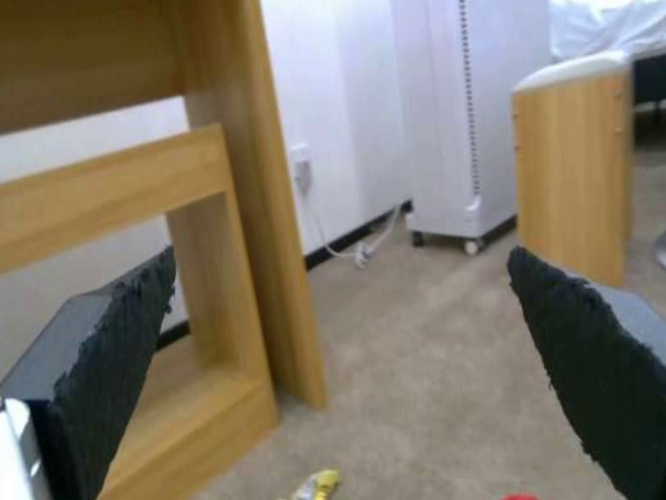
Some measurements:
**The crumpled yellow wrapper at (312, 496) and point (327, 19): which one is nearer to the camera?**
crumpled yellow wrapper at (312, 496)

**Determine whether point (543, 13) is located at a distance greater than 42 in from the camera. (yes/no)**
Yes.

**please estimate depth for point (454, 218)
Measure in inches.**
56.5

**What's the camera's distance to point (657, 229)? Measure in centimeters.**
127.5

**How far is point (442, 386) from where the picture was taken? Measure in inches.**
34.1

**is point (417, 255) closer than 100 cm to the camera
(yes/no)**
No.

